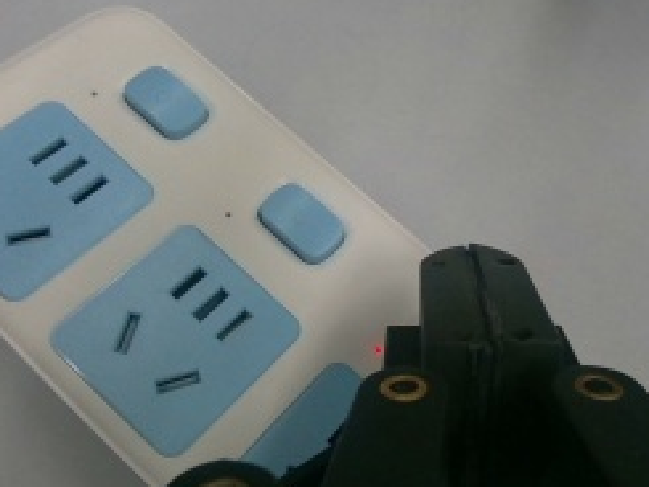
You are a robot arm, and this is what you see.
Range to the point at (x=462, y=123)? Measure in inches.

6.8

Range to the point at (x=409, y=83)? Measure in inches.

7.0

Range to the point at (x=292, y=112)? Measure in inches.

6.8

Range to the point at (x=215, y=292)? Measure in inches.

4.7

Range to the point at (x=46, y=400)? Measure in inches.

5.5

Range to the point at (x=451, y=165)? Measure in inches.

6.6

